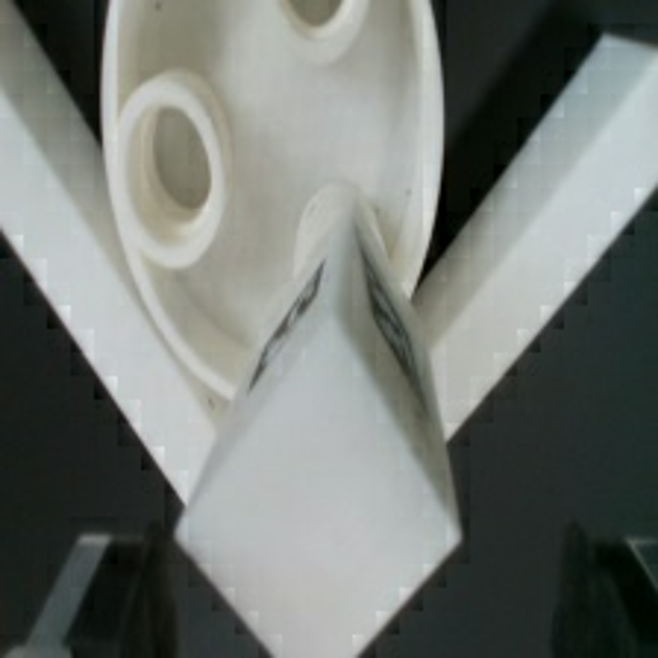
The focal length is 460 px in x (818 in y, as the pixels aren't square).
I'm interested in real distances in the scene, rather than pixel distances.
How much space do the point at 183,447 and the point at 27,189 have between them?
2.59 inches

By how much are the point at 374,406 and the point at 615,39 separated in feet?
0.479

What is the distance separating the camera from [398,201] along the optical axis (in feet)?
0.543

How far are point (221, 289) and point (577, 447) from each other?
0.157 meters

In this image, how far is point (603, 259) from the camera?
0.186 m

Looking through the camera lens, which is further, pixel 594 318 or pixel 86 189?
pixel 594 318

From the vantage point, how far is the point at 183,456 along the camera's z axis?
16.3 cm

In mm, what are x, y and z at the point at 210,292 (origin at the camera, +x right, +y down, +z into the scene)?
(-46, -7, 171)

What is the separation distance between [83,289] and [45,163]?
2.4 cm

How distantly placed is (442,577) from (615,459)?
0.082 m

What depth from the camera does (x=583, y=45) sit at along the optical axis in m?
0.166

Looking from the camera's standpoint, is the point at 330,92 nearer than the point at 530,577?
Yes

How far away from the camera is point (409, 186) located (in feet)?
0.540

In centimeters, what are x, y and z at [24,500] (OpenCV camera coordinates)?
(-13.1, 4.2, 19.8)

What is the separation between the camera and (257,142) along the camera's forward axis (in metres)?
0.160

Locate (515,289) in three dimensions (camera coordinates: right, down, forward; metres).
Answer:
(0.060, -0.006, 0.153)

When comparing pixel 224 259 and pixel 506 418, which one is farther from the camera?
pixel 506 418

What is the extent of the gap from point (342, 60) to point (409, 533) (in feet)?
0.341

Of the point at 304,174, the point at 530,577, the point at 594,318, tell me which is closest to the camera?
the point at 304,174

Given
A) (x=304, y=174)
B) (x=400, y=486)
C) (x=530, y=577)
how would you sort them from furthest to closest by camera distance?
(x=530, y=577) > (x=304, y=174) > (x=400, y=486)

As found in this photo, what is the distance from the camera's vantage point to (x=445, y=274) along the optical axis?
174 millimetres

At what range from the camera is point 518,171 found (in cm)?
16.7

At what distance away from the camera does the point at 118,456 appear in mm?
195
